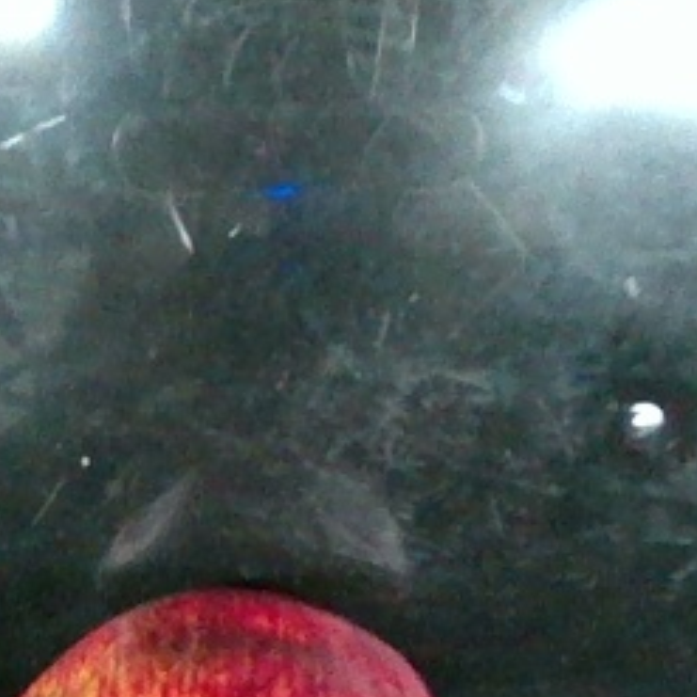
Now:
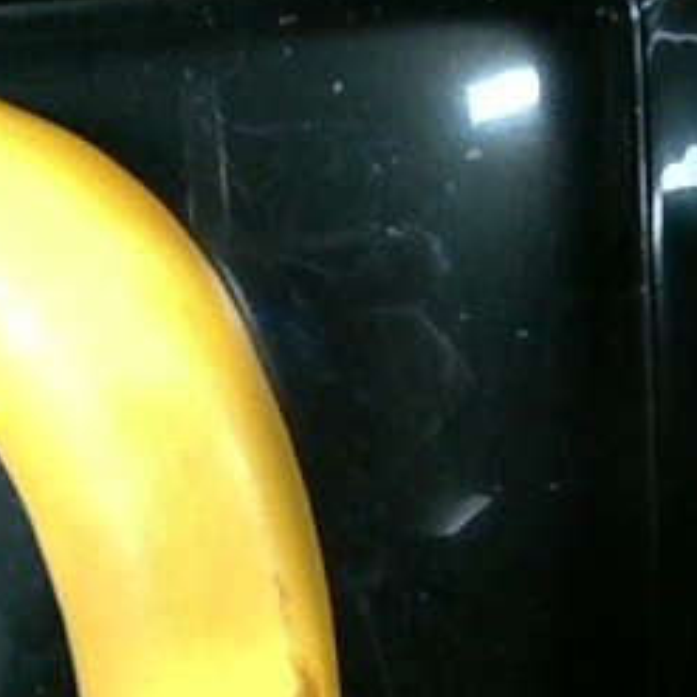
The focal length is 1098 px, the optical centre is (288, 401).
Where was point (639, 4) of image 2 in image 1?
out of view
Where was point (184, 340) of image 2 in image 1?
out of view
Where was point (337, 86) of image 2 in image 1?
out of view
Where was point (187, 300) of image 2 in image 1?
out of view
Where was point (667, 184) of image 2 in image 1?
out of view
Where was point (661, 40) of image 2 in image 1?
out of view
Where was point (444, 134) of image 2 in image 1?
out of view
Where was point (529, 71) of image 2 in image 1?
out of view
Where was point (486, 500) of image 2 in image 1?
out of view
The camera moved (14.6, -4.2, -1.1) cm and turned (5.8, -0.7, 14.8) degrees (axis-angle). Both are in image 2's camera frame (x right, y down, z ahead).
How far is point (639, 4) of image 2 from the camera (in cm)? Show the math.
In image 1: out of view, so can't triangulate
Depth ≈ 16.9 cm
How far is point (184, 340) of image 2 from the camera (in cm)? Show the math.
In image 1: out of view, so can't triangulate
Depth ≈ 13.8 cm
